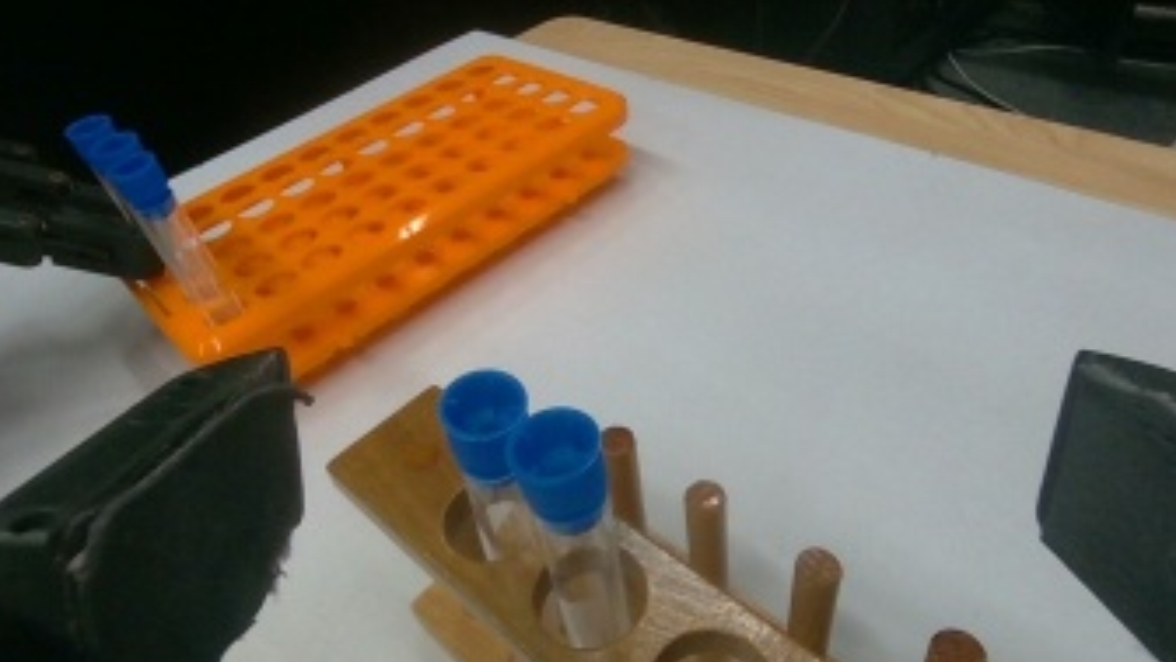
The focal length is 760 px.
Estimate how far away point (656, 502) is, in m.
0.266
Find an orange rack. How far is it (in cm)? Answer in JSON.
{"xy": [348, 229], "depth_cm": 34.1}
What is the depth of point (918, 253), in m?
0.343
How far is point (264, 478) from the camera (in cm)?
7.6
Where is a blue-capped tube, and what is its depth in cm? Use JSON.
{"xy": [558, 467], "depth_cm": 13.2}
